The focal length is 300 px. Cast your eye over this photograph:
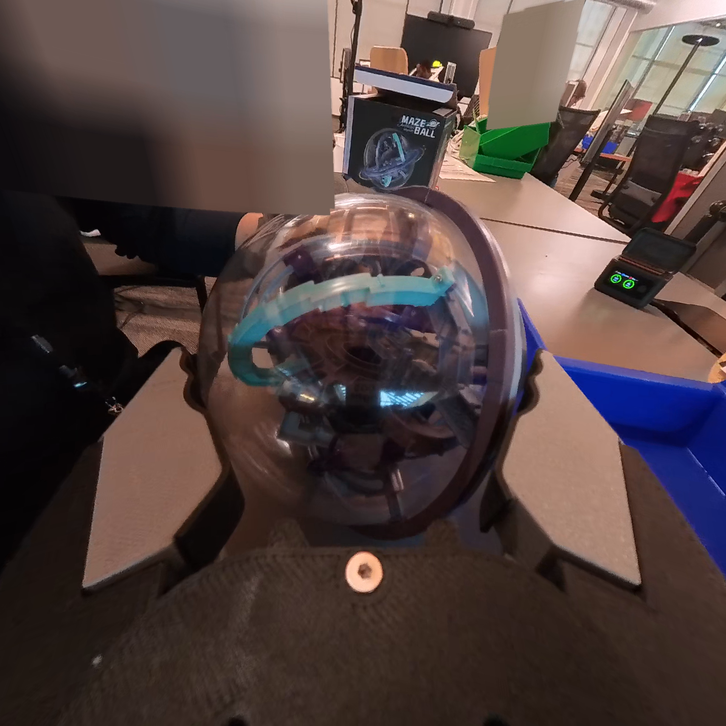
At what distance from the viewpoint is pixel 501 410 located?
96 millimetres

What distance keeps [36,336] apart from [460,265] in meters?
0.274

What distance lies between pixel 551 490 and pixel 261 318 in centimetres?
9.9

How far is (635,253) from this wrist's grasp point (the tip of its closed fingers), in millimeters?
553

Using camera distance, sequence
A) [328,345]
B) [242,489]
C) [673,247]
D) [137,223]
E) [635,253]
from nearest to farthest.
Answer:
[328,345] → [242,489] → [137,223] → [673,247] → [635,253]

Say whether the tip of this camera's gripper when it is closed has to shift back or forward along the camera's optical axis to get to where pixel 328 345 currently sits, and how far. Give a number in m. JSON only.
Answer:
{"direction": "back", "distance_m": 0.045}

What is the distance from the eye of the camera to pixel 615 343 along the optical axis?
0.380 m

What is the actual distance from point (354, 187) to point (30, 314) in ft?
0.959

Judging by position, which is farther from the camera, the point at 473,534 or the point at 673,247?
the point at 673,247

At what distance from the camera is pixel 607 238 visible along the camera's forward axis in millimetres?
715

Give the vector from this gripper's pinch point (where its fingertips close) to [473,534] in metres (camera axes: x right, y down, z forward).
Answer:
(0.070, 0.121, 0.037)

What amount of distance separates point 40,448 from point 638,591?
13.82 inches

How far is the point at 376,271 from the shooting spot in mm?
110

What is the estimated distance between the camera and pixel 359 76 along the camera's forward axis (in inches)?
19.85

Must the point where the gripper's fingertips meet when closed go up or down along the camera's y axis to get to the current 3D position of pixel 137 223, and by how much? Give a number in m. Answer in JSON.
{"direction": "up", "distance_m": 0.137}

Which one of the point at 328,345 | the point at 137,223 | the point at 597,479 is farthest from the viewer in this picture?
the point at 137,223

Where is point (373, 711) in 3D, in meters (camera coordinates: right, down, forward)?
(0.001, 0.042, 0.037)

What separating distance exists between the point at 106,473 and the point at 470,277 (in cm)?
11.8

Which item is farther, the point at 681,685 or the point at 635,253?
the point at 635,253

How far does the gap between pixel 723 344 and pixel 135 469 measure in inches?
25.68

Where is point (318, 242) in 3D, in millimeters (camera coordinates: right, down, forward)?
(-17, -47, 119)

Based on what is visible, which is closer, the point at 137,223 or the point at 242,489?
the point at 242,489

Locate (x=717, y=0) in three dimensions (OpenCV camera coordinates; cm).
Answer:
(492.9, -502.8, 423.0)

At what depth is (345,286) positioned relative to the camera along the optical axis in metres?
0.104

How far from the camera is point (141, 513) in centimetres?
6.2

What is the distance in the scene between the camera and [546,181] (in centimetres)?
187.8

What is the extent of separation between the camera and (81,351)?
0.814 feet
